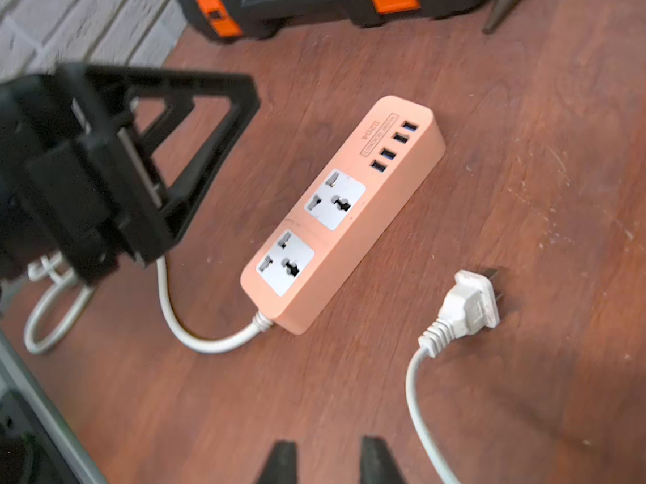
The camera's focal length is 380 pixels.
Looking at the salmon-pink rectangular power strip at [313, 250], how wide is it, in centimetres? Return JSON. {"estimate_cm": 5.6}
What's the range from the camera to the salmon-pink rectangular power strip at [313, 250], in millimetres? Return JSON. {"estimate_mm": 236}
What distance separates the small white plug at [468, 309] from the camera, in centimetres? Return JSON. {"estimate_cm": 18.9}
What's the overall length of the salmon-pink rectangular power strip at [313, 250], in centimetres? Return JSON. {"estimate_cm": 15.9}
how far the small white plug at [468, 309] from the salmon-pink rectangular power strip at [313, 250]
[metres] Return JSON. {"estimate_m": 0.096}
